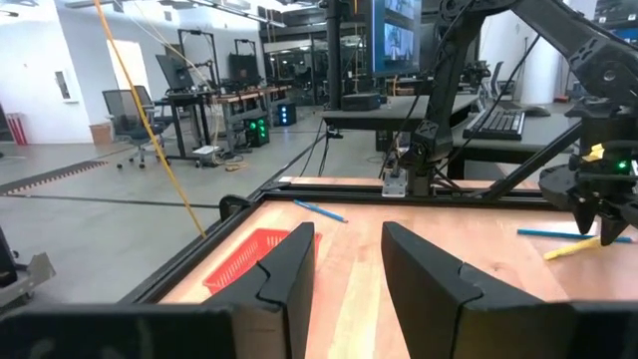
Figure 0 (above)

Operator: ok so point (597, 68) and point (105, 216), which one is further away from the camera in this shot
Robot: point (105, 216)
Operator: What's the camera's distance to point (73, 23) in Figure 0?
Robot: 17.0 feet
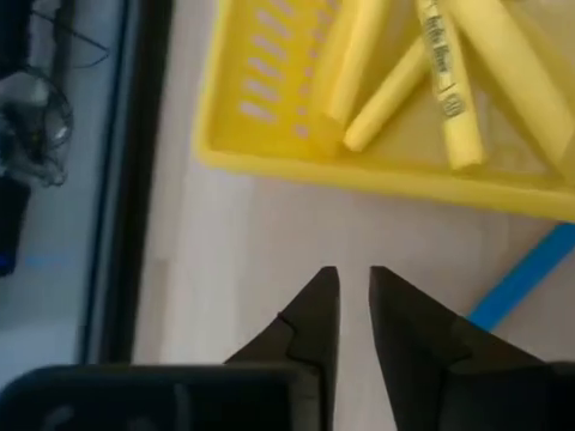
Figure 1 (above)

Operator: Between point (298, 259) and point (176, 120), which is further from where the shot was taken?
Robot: point (176, 120)
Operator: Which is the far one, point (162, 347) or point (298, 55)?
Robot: point (162, 347)
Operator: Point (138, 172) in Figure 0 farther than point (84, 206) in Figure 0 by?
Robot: 3.8 feet
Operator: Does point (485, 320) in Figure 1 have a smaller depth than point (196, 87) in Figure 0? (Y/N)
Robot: Y
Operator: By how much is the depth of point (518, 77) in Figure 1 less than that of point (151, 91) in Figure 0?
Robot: 17.8 feet
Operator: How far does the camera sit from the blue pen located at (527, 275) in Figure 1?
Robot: 0.4 feet
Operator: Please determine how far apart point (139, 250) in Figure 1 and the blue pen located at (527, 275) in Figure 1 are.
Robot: 0.6 feet
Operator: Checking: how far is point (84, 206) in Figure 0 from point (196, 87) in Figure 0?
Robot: 7.0 feet
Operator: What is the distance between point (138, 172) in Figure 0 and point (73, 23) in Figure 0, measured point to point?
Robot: 9.6 feet
